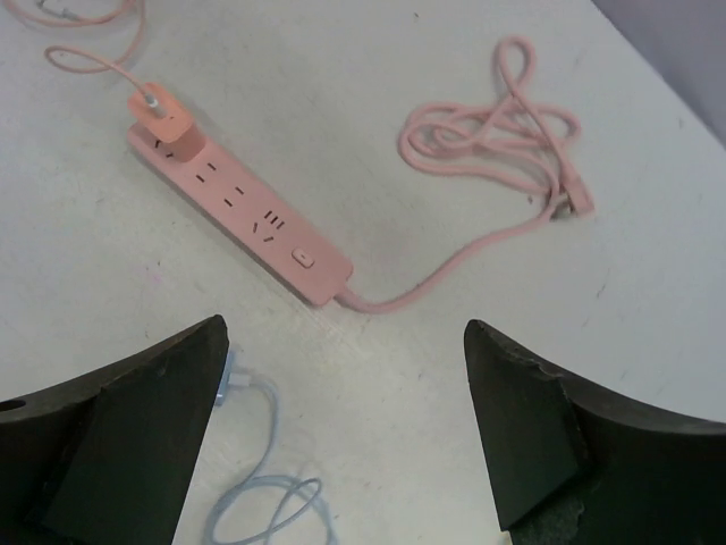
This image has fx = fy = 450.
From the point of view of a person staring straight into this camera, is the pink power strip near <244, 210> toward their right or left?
right

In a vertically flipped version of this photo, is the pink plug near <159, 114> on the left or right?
left

